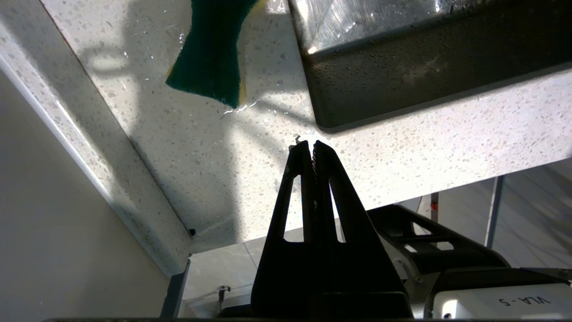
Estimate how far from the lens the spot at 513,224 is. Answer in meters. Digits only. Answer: 0.808
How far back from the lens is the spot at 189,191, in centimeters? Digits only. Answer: 29.4
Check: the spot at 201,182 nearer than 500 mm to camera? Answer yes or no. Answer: Yes.
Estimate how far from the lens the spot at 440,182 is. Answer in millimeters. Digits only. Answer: 305
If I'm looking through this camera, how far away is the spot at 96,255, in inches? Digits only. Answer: 8.3
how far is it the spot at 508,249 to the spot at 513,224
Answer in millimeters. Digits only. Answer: 92
